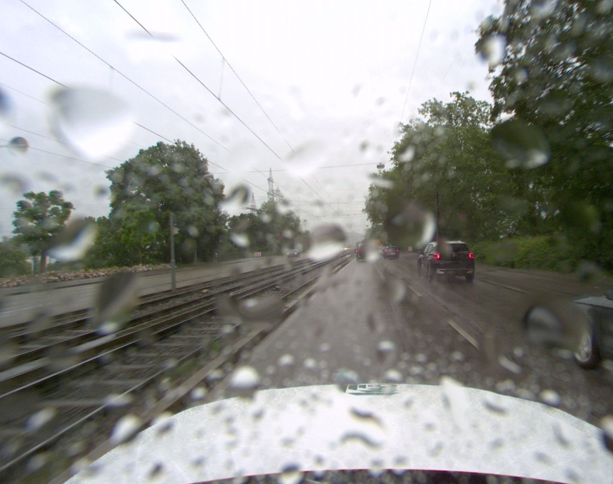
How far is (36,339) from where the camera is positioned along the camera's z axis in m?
9.17

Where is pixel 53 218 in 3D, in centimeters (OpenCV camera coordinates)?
(-1753, -160, 2949)

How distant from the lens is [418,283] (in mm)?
13841

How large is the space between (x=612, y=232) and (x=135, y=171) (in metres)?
47.0

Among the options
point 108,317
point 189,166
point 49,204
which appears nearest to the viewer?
point 108,317

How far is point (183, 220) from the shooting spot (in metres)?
45.7

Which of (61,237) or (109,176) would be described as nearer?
(61,237)

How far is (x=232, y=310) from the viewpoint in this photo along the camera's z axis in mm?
11697

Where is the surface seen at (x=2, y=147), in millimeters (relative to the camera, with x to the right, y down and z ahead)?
(-11163, -3481, 15871)

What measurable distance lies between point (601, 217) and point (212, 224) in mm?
41938

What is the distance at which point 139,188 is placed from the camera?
165 ft

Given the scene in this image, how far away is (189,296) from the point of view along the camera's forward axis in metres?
16.2

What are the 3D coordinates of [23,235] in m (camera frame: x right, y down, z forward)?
(-18.59, -0.41, 28.25)

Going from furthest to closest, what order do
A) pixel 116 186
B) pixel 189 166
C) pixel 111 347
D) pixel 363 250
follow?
pixel 189 166 > pixel 116 186 > pixel 363 250 > pixel 111 347

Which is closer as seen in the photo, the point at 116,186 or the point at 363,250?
the point at 363,250

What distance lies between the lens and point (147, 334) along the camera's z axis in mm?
8908

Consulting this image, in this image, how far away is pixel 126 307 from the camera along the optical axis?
13.6m

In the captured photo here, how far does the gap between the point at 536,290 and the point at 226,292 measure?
38.4ft

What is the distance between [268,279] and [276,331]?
15322 mm

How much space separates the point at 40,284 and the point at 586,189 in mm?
32089

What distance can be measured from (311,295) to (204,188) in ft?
136

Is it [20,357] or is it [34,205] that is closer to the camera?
[20,357]

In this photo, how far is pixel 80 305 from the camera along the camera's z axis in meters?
14.9
